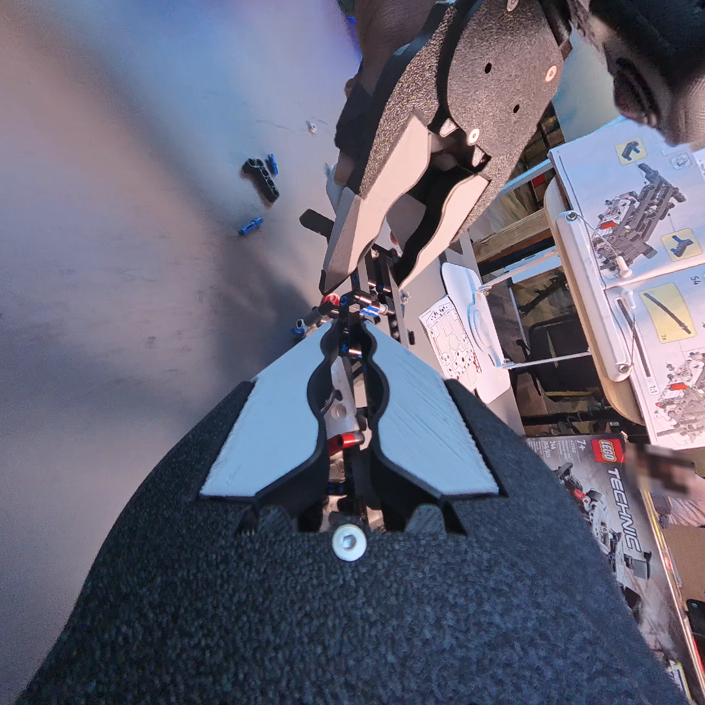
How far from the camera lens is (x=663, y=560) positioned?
32.3 centimetres

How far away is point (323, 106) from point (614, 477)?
1.860 ft

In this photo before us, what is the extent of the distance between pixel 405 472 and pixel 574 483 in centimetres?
46.1

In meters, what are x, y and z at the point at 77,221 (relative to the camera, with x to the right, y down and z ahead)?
(-0.134, -0.064, 0.144)

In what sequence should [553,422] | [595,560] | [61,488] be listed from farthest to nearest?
[553,422] → [61,488] → [595,560]

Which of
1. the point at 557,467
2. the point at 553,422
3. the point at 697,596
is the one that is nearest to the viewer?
the point at 557,467

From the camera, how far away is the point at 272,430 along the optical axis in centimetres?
7.8

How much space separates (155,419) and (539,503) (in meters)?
0.16

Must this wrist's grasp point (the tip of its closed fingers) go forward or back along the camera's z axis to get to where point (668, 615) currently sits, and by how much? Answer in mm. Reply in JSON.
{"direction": "forward", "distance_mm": 153}

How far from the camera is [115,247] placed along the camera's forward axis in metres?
0.15

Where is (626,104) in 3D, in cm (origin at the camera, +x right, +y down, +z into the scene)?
(9.9, -8.9, 10.6)

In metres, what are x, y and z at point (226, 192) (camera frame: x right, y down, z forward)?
(-0.089, -0.113, 0.209)

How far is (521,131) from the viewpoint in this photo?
0.16 m

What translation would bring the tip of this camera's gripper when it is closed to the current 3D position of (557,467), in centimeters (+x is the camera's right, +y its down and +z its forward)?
(29.0, 17.7, 26.4)

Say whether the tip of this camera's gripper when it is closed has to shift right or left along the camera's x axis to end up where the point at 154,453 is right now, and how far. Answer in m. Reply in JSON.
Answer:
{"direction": "left", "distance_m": 0.096}

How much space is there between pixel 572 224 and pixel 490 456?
0.41m

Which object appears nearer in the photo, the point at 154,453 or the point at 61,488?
the point at 61,488

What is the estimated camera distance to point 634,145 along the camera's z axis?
353 mm

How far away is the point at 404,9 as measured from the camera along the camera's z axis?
5.32 inches

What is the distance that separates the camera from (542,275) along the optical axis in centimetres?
352.2

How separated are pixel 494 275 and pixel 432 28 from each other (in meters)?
3.64

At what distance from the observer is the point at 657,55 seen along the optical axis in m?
0.08

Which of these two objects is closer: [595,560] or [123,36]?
[595,560]

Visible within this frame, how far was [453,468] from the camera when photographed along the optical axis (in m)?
0.07

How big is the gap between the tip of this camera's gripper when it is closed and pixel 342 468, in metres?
0.08

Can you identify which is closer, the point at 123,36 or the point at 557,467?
the point at 123,36

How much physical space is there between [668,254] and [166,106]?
0.50m
